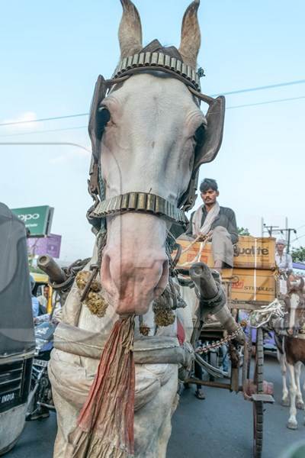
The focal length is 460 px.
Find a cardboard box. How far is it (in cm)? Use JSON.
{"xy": [245, 251], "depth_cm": 416.9}
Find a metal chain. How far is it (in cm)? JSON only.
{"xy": [218, 343], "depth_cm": 333.1}
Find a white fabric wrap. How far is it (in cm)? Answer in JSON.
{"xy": [207, 221], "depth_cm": 415.6}
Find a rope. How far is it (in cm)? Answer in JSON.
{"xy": [200, 249], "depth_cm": 365.8}
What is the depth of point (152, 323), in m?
2.13
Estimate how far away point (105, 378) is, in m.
1.92
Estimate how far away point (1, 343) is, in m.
3.00
